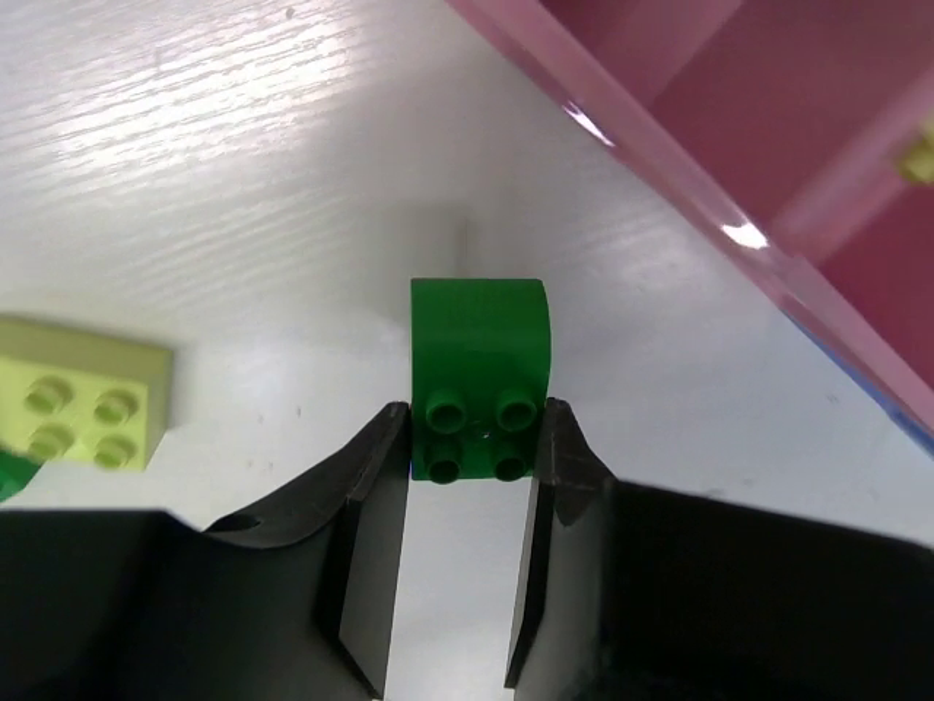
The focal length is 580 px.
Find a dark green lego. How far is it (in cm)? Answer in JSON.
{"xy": [482, 332], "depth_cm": 12.8}
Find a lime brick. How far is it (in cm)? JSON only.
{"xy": [82, 395], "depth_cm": 14.9}
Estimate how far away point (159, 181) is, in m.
0.142
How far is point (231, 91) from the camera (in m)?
0.133
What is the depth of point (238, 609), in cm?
5.0
